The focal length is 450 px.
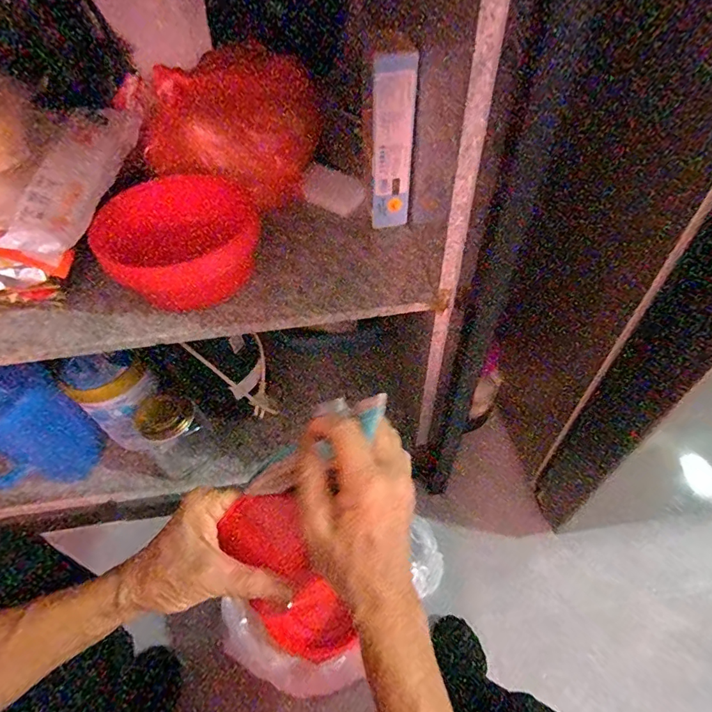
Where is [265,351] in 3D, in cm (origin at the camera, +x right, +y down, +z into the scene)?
(-15.7, -0.7, 78.2)

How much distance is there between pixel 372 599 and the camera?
257mm

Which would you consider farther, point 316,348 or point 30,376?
point 316,348

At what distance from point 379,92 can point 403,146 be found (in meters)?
0.06

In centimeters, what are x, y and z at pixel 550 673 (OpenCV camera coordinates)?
(29.7, 48.5, 68.8)

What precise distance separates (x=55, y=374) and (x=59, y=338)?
19.6 cm

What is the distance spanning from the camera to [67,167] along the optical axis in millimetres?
505

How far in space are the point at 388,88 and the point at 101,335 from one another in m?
0.40

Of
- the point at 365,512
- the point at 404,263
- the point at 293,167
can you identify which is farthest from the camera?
the point at 293,167

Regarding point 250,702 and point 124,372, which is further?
point 124,372

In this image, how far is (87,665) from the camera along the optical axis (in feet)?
1.47

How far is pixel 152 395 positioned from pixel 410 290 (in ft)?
1.56

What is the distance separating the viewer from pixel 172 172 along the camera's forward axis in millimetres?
553

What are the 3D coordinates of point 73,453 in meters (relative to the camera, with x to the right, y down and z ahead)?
(-0.474, 0.164, 0.759)

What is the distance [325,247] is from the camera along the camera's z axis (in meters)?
0.56

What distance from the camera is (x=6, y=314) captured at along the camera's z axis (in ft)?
1.71

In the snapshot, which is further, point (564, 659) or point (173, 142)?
point (564, 659)

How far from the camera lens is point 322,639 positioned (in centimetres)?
60.9

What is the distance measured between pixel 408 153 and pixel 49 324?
448mm

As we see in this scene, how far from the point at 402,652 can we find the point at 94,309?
45.8cm

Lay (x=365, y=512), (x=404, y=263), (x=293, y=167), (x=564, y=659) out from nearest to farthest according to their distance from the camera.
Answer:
(x=365, y=512)
(x=404, y=263)
(x=293, y=167)
(x=564, y=659)

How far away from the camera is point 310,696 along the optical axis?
56.6 cm

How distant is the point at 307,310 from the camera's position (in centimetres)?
50.2
